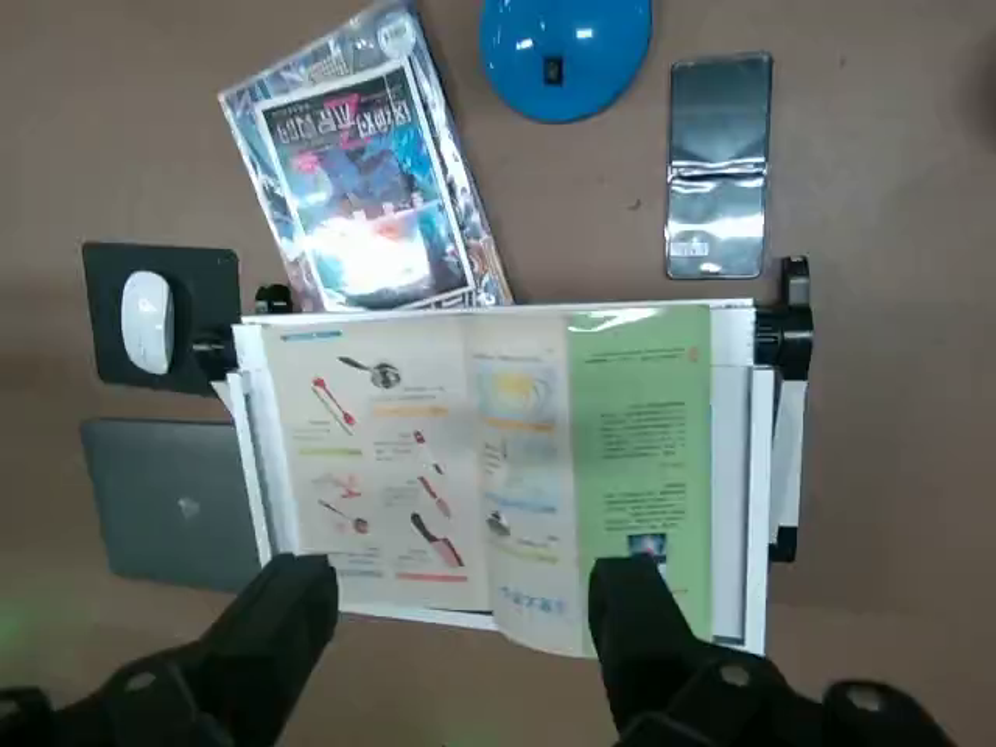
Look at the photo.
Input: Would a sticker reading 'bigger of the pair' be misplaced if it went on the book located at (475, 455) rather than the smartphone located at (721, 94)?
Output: no
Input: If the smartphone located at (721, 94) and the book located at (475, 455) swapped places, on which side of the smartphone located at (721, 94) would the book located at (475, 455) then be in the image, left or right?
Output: right
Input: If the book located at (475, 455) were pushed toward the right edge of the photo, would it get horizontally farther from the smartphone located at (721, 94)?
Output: no
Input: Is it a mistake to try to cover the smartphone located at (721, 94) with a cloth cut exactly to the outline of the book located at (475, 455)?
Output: no
